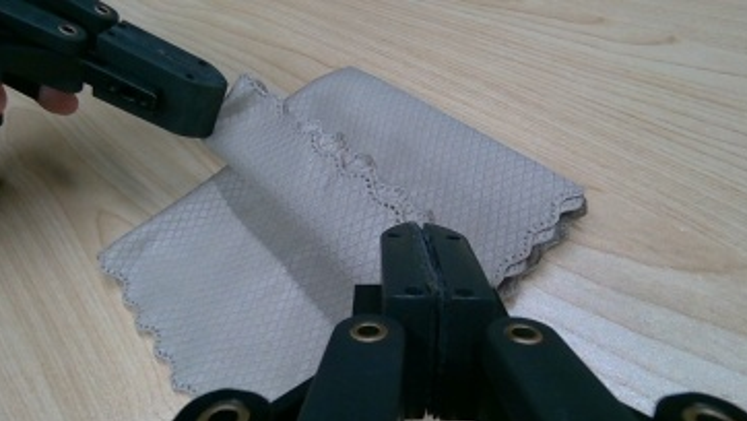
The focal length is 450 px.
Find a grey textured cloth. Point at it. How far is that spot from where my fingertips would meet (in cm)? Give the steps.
Where the fingertips would meet: pixel (418, 282), depth ~ 11.2 cm
Grey textured cloth: pixel (240, 271), depth ~ 16.4 cm
Ahead = object depth - fingertip depth = 16.4 - 11.2 = 5.2 cm
Right of the fingertips ~ -6.1 cm
Down from the fingertips ~ 0.0 cm
Distance = sqrt(ahead**2 + right**2 + down**2) = sqrt(5.2**2 + (-6.1)**2 + 0.0**2) = 8.0 cm
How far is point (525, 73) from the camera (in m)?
0.200
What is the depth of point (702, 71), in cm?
18.2
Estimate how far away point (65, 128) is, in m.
0.236
